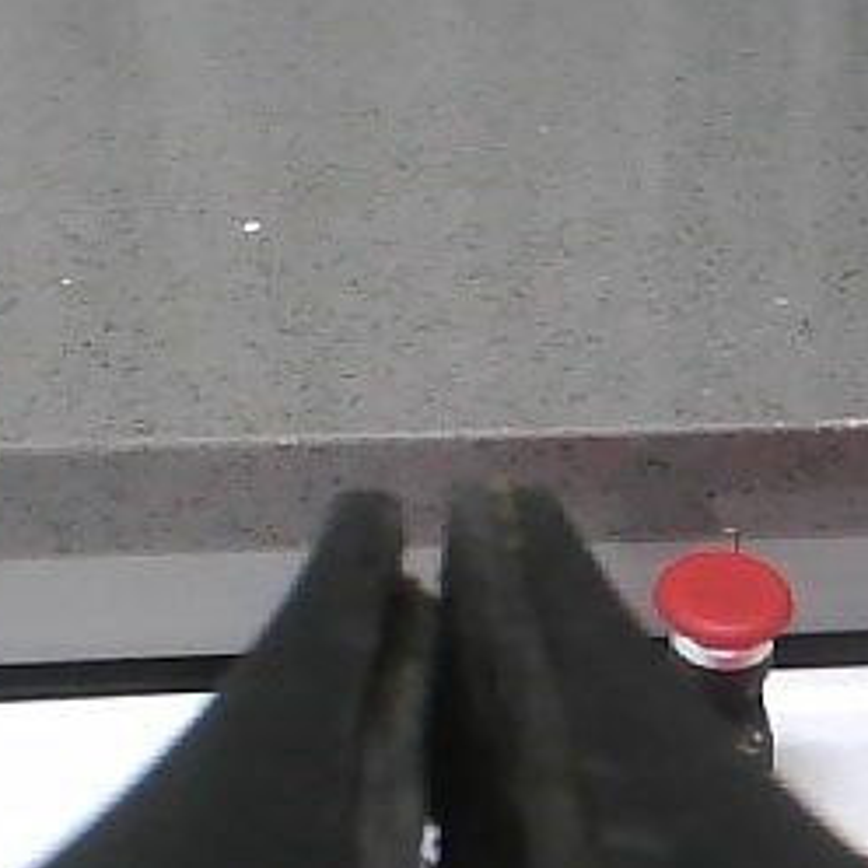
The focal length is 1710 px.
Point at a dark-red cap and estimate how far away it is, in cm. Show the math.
Location: (726, 600)
Endpoints: (656, 600), (792, 600)
Apparent size = 792 − 656 = 136 px
Actual size ≈ 3.8 cm
Distance = focal length × actual size / apparent size = 1710 × 3.8 / 136 = 47.8 cm
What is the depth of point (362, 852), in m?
0.07
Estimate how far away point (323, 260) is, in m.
0.65
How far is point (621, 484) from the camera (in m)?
0.54
